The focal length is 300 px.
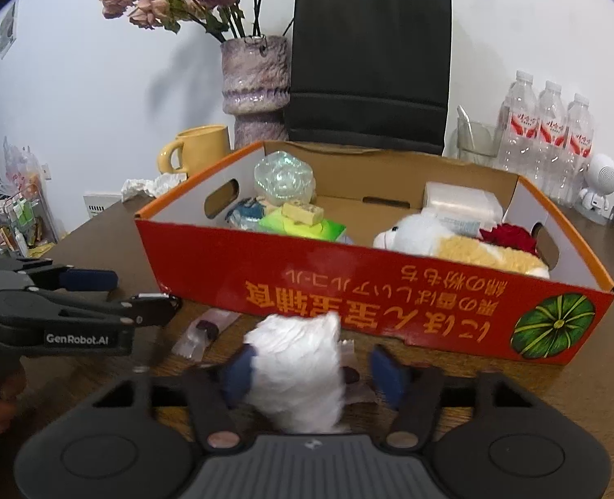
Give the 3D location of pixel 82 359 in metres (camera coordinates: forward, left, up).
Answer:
(0.169, 0.167, -0.076)

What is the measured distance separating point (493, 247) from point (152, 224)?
0.226 metres

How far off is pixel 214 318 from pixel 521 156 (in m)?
0.543

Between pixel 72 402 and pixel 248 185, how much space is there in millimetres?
283

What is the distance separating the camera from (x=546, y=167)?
0.412 meters

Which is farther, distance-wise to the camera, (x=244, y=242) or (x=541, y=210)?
(x=541, y=210)

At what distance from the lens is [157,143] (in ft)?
2.469

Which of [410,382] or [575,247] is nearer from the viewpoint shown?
[410,382]

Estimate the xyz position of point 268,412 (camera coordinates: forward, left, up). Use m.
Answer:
(0.114, 0.017, -0.068)

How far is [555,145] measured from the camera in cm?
37.9

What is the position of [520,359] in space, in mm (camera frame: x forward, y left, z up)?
(157, -143, -70)

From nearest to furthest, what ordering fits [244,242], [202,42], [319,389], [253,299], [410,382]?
[410,382] → [319,389] → [244,242] → [253,299] → [202,42]

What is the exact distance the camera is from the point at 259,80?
463mm

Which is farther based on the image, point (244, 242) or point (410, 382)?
point (244, 242)

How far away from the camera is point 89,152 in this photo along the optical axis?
86.9cm

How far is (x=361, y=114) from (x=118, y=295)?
415 mm

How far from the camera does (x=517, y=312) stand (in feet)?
0.457

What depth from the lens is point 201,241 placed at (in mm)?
178

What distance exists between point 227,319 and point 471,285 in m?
0.154

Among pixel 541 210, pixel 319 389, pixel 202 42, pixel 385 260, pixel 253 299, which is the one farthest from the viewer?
pixel 202 42

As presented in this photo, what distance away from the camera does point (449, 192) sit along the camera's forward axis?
0.987ft

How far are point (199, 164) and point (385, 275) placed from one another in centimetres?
42.4

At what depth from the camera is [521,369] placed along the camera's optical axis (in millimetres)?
154
